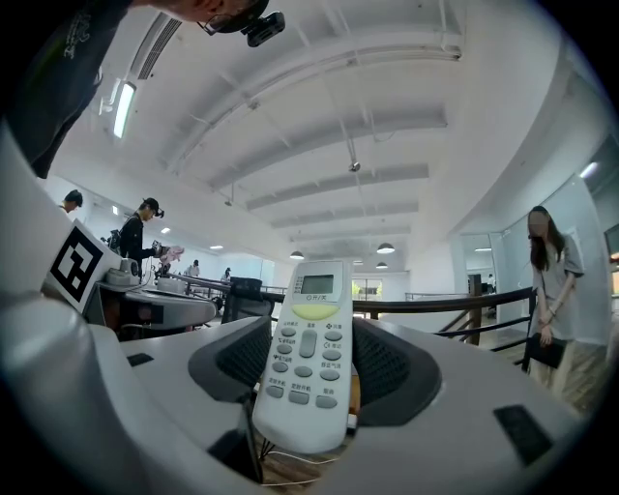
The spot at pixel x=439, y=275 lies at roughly 10ft from the camera.
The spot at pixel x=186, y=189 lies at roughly 11ft from the camera.
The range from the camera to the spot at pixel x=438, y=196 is 8ft.
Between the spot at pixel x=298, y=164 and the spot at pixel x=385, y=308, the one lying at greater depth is the spot at pixel x=298, y=164.
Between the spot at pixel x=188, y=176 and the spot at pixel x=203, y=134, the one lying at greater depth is the spot at pixel x=188, y=176.
